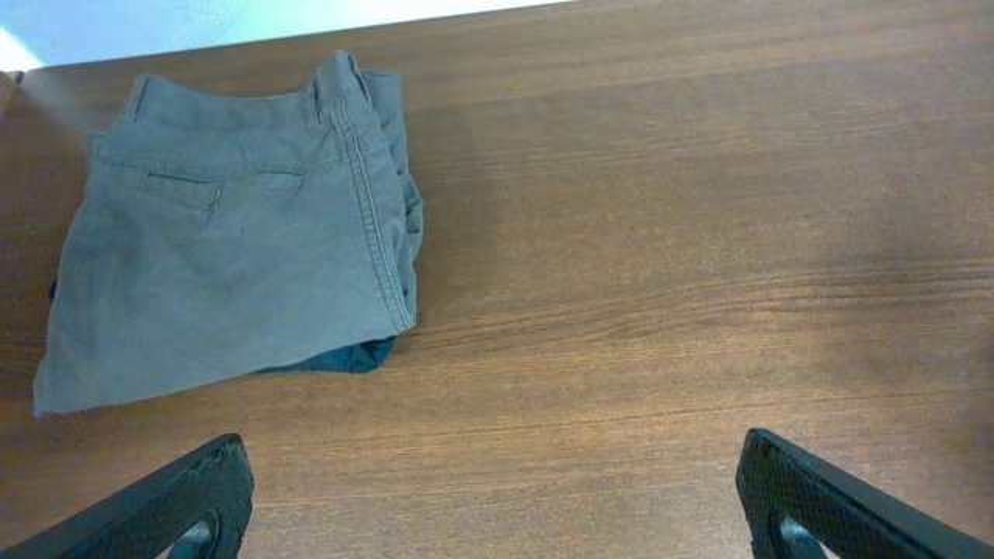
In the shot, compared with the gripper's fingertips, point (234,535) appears lower.
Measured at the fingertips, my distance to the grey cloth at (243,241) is 12.5 in.
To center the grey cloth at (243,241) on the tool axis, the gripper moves 7.1 in left and 2.3 in down.
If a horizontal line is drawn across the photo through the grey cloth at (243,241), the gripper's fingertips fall below it.
